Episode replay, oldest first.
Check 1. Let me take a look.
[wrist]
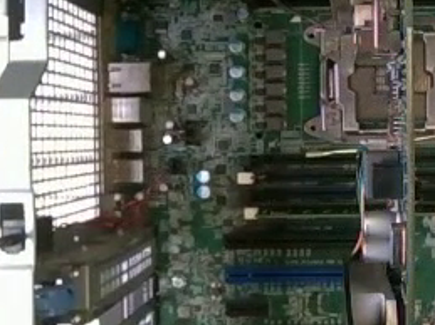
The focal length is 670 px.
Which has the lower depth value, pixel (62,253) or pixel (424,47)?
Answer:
Pixel (62,253).
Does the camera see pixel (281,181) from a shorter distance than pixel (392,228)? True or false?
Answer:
False.
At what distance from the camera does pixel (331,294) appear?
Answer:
Around 39.5 centimetres.
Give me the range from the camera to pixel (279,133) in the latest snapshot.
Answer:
Around 39.7 centimetres.
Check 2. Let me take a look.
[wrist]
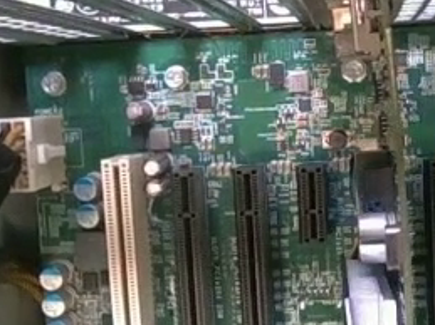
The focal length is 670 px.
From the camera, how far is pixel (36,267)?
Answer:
Around 23.7 centimetres.
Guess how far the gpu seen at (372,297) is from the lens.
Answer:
Around 14.9 centimetres.
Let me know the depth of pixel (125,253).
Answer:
Around 21.8 centimetres.
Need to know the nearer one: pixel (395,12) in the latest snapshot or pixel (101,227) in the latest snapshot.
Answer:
Pixel (395,12) in the latest snapshot.
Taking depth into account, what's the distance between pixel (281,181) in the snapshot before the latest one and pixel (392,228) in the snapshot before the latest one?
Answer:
Around 22.9 centimetres.
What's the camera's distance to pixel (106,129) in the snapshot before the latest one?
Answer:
Around 38.6 centimetres.
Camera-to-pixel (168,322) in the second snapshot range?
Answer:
Around 23.0 centimetres.
